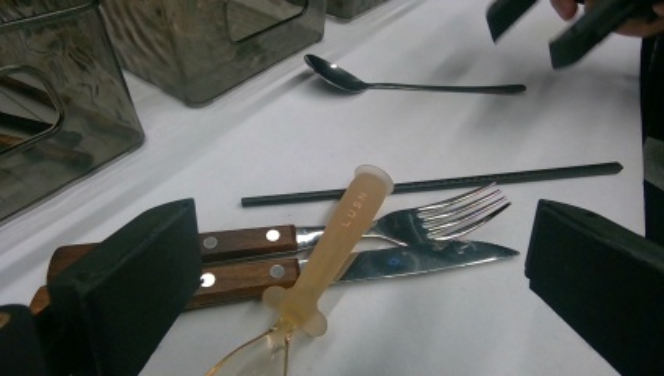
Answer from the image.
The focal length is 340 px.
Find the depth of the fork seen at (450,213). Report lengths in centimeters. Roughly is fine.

18cm

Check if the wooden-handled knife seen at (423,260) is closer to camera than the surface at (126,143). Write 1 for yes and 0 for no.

1

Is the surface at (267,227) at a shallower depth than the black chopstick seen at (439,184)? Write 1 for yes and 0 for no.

1

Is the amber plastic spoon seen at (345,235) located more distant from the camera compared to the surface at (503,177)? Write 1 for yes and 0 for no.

0

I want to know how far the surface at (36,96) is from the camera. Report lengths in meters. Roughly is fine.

0.14m

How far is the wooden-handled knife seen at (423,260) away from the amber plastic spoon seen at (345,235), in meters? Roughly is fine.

0.04m

